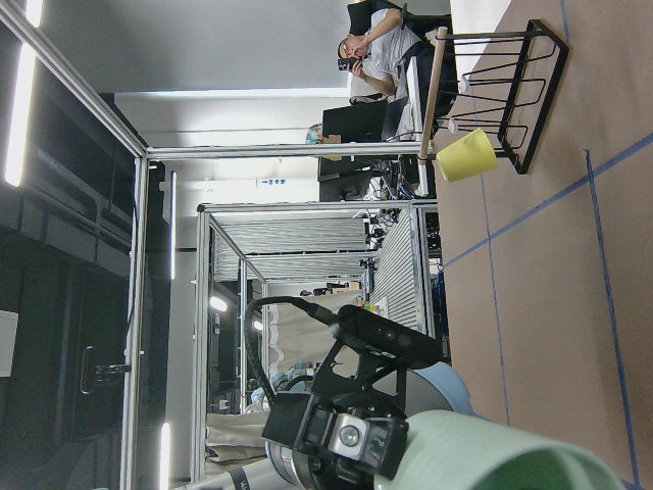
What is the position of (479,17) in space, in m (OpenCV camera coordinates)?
(0.341, -0.508, 1.062)

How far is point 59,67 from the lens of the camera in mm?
1030

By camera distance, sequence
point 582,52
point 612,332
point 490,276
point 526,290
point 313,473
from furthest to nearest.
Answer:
point 490,276
point 526,290
point 582,52
point 612,332
point 313,473

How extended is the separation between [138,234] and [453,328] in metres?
0.957

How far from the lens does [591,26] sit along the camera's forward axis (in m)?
0.630

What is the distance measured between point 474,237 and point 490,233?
3.98 inches

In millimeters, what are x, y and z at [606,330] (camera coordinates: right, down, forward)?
(369, 115, 624)

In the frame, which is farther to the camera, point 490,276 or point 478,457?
point 490,276

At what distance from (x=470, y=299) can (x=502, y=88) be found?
517 millimetres

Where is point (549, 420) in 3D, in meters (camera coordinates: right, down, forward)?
(0.374, 0.298, 0.794)

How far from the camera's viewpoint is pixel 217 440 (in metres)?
1.923

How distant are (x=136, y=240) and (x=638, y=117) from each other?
125.8cm

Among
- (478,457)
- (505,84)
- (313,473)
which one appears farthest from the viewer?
(505,84)

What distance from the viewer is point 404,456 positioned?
23.3cm

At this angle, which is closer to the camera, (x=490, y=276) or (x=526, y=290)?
(x=526, y=290)

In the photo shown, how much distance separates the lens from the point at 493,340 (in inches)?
40.86

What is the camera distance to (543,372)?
0.812m

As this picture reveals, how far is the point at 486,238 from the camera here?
3.468 ft

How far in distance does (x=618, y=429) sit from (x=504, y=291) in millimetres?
390

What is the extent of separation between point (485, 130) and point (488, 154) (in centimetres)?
28.7

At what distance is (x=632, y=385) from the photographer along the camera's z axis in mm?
576

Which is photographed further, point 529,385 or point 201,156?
point 201,156

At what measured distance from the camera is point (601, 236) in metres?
0.628
